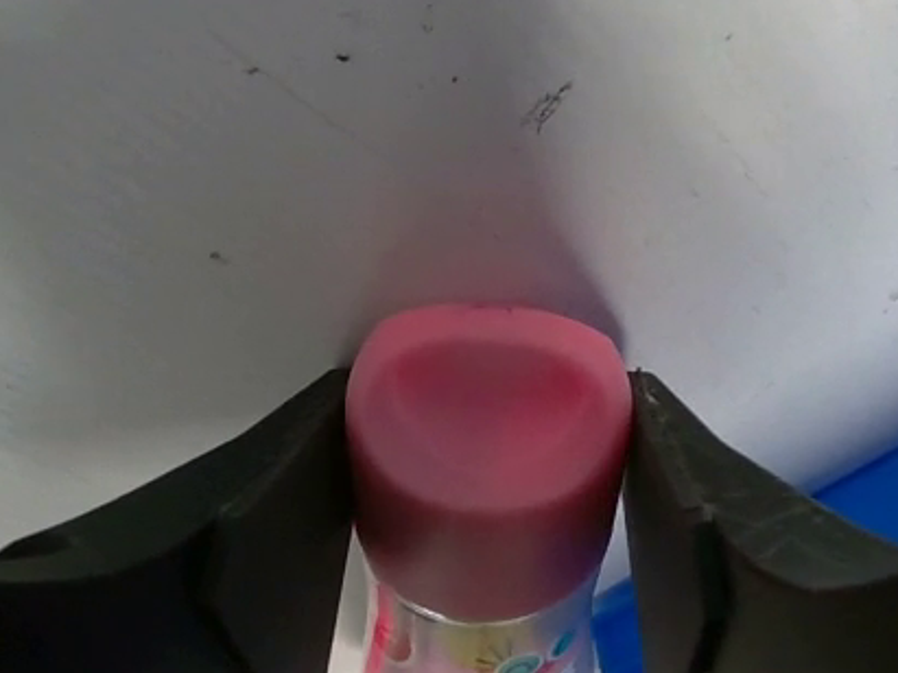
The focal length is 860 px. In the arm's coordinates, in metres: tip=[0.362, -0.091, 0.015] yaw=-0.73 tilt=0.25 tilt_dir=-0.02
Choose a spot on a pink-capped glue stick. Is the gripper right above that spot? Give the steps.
Pink-capped glue stick: pixel (488, 438)
Where the gripper would land: (490, 388)
Offset right in the image ~ -0.004 m
Offset up in the image ~ 0.017 m (measured in the arm's xy plane; from this camera angle, the point appears below the landing spot)
Image right, in the arm's axes = (cos(yaw), sin(yaw)) = (cos(-0.73), sin(-0.73)) = (0.745, -0.667)
Image up, in the arm's axes = (-sin(yaw), cos(yaw)) = (0.667, 0.745)
Move = offset right * image right + offset up * image up = -0.004 * (0.745, -0.667) + 0.017 * (0.667, 0.745) = (0.008, 0.015) m
Goal = tip + move = (0.362, -0.091) + (0.008, 0.015) = (0.370, -0.076) m
Distance to move = sqrt(0.008**2 + 0.015**2) = 0.017 m
Lined up (within 0.02 m)? 0.017 < 0.02, so yes
